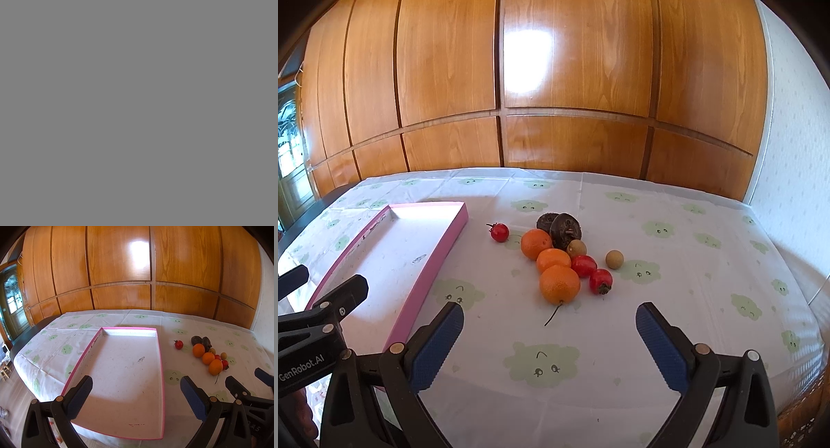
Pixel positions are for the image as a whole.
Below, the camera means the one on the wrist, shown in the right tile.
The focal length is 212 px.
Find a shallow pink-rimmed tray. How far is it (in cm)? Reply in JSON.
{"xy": [440, 252], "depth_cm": 24.8}
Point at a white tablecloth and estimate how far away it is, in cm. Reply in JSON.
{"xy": [675, 310], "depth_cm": 20.7}
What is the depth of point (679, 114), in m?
0.39
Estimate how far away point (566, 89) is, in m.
0.41
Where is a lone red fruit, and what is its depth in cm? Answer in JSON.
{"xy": [499, 232], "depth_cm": 29.3}
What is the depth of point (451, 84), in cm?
41.9
